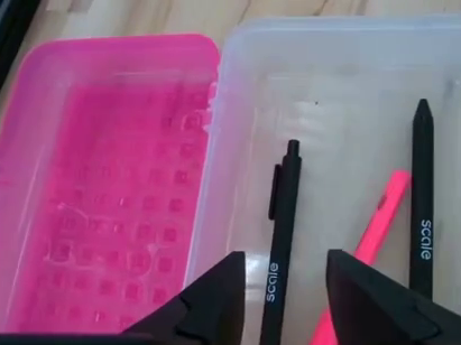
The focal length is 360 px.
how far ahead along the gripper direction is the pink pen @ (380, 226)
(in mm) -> It's 59 millimetres.
